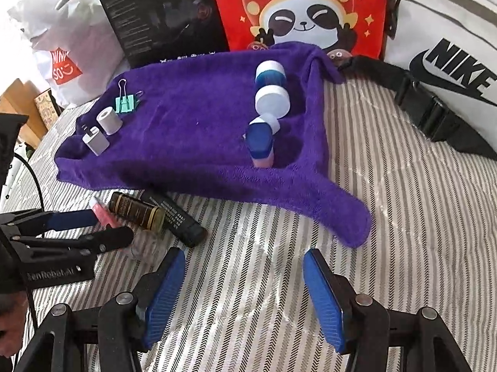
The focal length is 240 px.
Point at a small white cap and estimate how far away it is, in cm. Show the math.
Position in the image: (272, 101)
Edges: (255, 100), (290, 102)
Span in the image = √((290 − 255)² + (102 − 100)²) = 35 px
True span ≈ 3.4 cm
Distance = focal length × true span ÷ span in the image = 240 × 3.4 ÷ 35 = 23.3 cm
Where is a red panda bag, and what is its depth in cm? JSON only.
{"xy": [326, 9], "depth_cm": 22.0}
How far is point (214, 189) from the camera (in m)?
0.194
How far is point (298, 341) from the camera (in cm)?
13.4
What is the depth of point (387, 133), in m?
0.214
